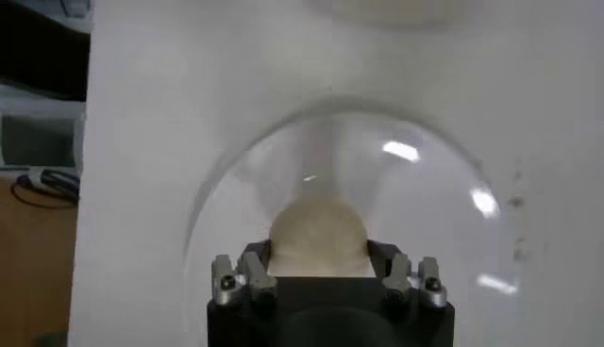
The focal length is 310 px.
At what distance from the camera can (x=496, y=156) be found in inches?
12.95

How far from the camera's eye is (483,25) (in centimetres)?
33.6

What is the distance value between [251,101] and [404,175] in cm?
16.8

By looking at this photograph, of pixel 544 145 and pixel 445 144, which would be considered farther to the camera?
pixel 544 145

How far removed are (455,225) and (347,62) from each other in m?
0.197

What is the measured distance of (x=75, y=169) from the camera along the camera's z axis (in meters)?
0.814

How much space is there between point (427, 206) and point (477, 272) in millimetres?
82

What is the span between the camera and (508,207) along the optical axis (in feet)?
1.074

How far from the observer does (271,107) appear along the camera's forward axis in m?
0.310

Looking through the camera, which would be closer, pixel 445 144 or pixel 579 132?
pixel 445 144

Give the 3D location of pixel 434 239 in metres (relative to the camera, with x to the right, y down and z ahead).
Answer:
(0.129, 0.063, 0.313)

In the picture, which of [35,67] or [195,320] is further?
[35,67]

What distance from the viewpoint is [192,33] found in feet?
1.010

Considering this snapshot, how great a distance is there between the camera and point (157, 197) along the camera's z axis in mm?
295

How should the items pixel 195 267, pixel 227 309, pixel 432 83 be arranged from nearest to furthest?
pixel 227 309 < pixel 195 267 < pixel 432 83

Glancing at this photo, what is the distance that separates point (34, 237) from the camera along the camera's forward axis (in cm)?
97.2

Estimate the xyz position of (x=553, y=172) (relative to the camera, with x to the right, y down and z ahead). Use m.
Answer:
(0.267, -0.006, 0.334)

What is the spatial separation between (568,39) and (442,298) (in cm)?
36.6

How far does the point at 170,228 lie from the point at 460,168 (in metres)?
0.285

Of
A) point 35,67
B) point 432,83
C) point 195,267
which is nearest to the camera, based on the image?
point 195,267

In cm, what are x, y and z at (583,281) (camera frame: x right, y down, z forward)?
(29.5, 11.1, 33.0)

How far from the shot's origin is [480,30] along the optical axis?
13.19 inches

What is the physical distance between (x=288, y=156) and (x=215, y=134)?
0.075m
